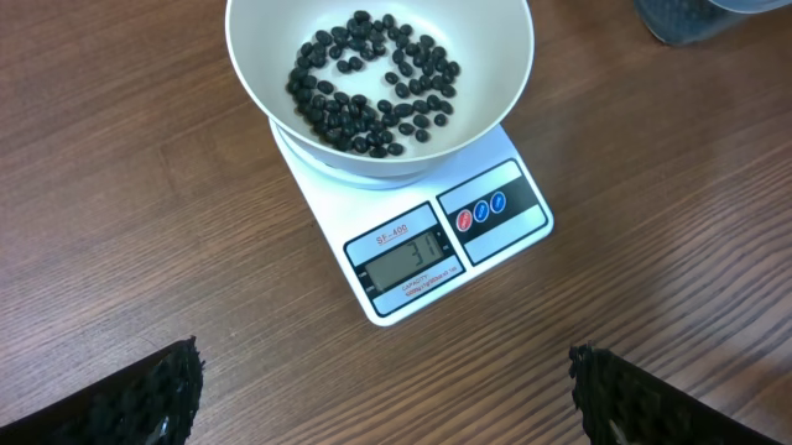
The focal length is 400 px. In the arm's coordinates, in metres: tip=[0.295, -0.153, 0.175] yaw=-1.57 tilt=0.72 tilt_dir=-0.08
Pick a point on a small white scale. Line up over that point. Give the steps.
Small white scale: pixel (422, 229)
Spot straight below the gripper: (376, 343)
Error right in the image: about 0.029 m
Error up in the image: about 0.076 m
Image right, in the arm's axes = (cos(yaw), sin(yaw)) = (cos(-1.57), sin(-1.57)) = (0.001, -1.000)
Image up, in the arm's axes = (-sin(yaw), cos(yaw)) = (1.000, 0.001)
Move = error right * image right + error up * image up = 0.029 * (0.001, -1.000) + 0.076 * (1.000, 0.001) = (0.076, -0.029) m
Target = tip + move = (0.295, -0.153) + (0.076, -0.029) = (0.371, -0.182) m
Distance to move = sqrt(0.076^2 + (-0.029)^2) = 0.081 m
Already lined up (within 0.02 m)? 0.081 >= 0.02, so no
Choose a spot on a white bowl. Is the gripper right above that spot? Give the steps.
White bowl: pixel (483, 30)
Spot straight below the gripper: (376, 343)
Error right in the image: about 0.064 m
Error up in the image: about 0.200 m
Image right, in the arm's axes = (cos(yaw), sin(yaw)) = (cos(-1.57), sin(-1.57)) = (0.001, -1.000)
Image up, in the arm's axes = (-sin(yaw), cos(yaw)) = (1.000, 0.001)
Move = error right * image right + error up * image up = 0.064 * (0.001, -1.000) + 0.200 * (1.000, 0.001) = (0.200, -0.064) m
Target = tip + move = (0.295, -0.153) + (0.200, -0.064) = (0.495, -0.217) m
Distance to move = sqrt(0.200^2 + (-0.064)^2) = 0.210 m
Lined up (within 0.02 m)? 0.210 >= 0.02, so no
